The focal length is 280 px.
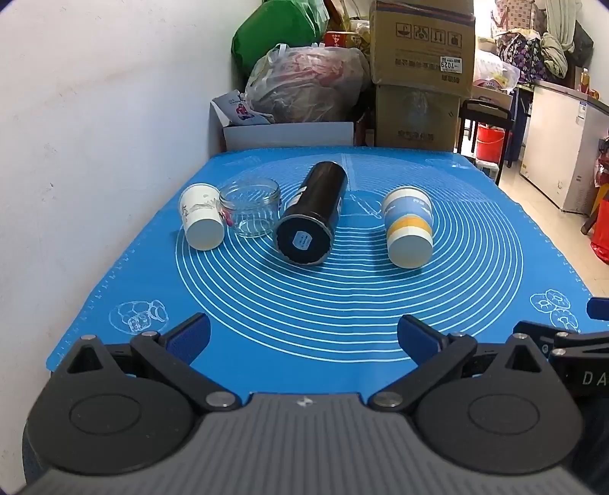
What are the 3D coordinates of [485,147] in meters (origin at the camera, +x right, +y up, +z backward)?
(1.564, 0.883, -2.020)

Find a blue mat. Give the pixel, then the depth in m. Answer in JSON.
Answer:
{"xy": [342, 305], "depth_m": 0.284}

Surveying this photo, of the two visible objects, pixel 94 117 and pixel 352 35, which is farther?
pixel 352 35

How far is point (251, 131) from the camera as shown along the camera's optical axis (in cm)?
74.4

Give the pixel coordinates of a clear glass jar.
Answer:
[251, 205]

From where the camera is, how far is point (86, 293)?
310 millimetres

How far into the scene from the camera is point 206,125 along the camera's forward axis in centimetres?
69.3

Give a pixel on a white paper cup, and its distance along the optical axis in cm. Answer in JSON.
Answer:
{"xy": [200, 221], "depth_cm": 34.2}

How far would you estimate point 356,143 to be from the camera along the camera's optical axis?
2.423 ft

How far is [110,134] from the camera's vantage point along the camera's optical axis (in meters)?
0.345

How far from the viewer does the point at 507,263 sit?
317 millimetres

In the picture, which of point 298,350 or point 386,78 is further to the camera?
point 386,78

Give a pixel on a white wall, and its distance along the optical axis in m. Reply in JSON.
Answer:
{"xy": [95, 152], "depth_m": 0.319}

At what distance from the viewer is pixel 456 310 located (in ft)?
0.868

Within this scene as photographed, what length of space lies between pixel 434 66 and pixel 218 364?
75.7cm

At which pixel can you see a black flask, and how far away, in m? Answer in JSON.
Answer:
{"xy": [313, 217], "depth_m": 0.303}

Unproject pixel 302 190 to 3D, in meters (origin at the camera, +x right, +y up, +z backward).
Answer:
(-0.005, 0.073, -0.359)

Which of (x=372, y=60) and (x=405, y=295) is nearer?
(x=405, y=295)

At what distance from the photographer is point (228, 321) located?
0.894 ft

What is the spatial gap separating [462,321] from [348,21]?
1649mm

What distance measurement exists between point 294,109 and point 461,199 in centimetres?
51.2

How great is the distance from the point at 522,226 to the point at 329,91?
24.14 inches
